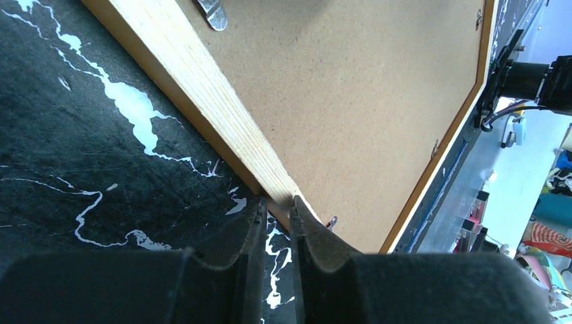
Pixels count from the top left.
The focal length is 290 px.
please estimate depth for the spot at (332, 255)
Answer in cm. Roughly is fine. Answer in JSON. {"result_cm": 7}
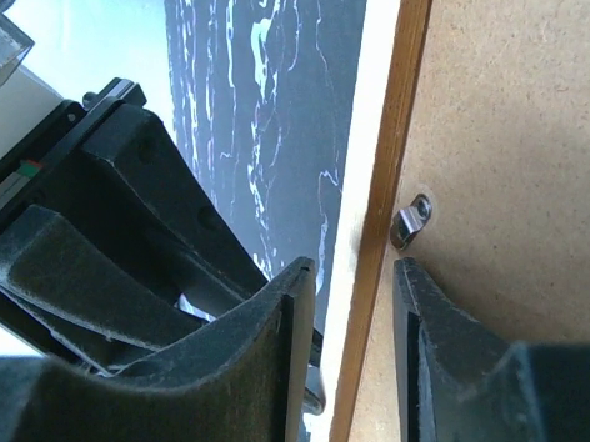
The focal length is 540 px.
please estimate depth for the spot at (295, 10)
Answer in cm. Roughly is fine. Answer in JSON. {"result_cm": 22}
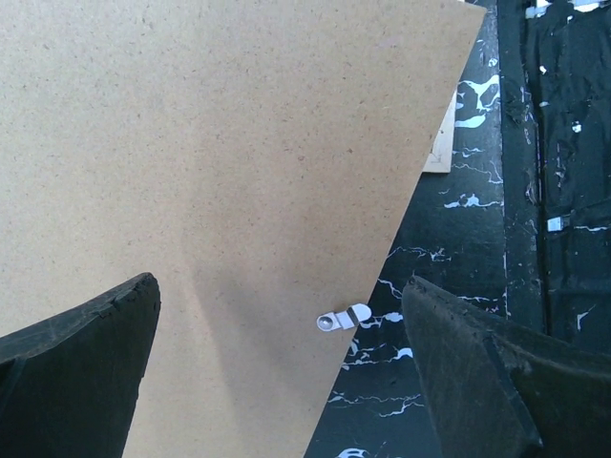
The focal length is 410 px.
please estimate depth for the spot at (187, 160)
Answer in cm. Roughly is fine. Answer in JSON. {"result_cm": 15}
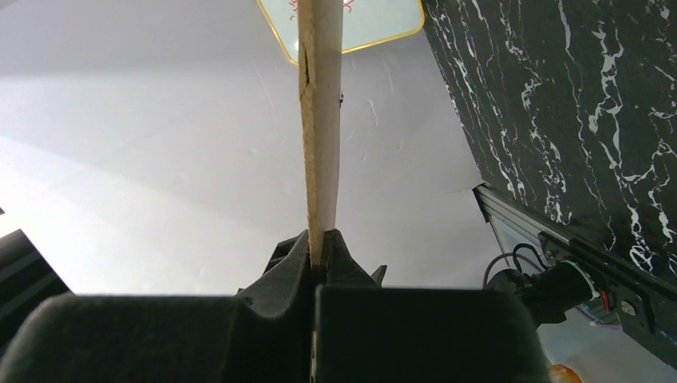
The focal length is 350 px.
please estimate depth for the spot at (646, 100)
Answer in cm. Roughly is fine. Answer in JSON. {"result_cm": 28}
